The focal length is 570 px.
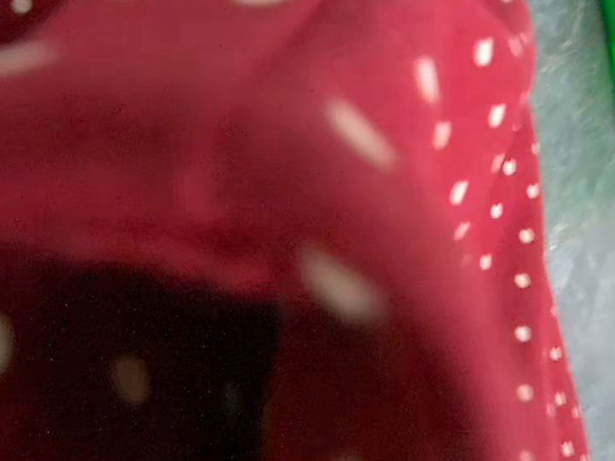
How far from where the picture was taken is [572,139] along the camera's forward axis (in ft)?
1.09

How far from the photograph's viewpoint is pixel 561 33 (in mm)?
332

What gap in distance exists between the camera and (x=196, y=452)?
8.3 cm

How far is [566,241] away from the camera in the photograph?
317mm

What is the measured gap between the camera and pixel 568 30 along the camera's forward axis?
33.8 cm

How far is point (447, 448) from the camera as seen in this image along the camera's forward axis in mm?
75
